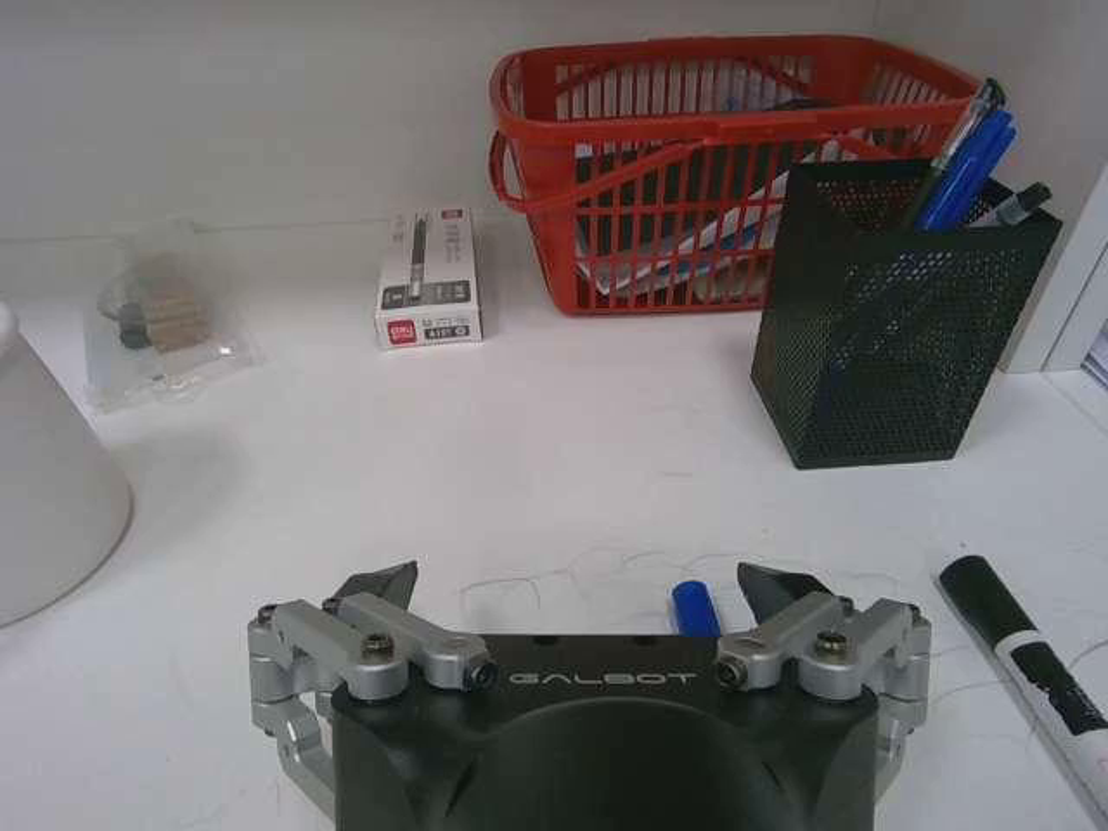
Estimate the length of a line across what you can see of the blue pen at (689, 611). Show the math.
True size ~ 1.4 cm
Edge pixels: (673, 615), (714, 607)
Apparent size = sqrt((714 - 673)**2 + (615 - 607)**2) = 42 px
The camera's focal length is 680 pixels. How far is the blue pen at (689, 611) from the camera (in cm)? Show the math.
Depth = focal length * true size / apparent size = 680 * 1.4 / 42 = 22.7 cm
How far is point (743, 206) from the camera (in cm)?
34.7
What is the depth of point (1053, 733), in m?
0.200
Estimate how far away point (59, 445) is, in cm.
24.8
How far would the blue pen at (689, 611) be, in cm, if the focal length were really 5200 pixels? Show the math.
Depth = focal length * true size / apparent size = 5200 * 1.4 / 42 = 173.3 cm
